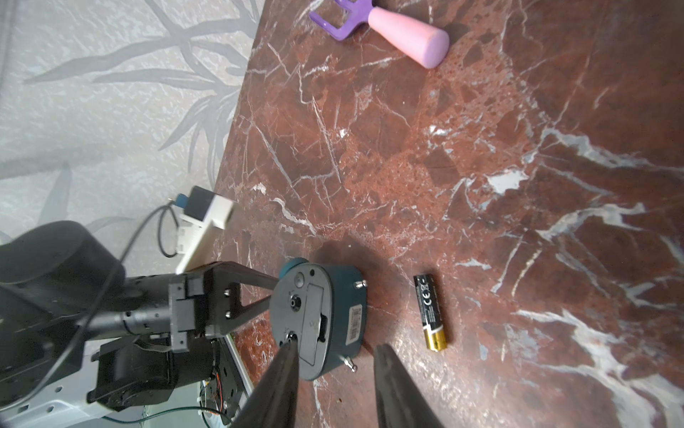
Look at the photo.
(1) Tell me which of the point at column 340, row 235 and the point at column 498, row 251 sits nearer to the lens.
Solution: point at column 498, row 251
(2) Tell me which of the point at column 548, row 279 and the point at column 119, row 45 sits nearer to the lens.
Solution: point at column 548, row 279
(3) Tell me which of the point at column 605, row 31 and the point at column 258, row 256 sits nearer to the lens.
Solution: point at column 605, row 31
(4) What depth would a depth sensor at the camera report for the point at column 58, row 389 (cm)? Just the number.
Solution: 28
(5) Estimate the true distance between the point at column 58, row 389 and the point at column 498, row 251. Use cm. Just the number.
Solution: 48
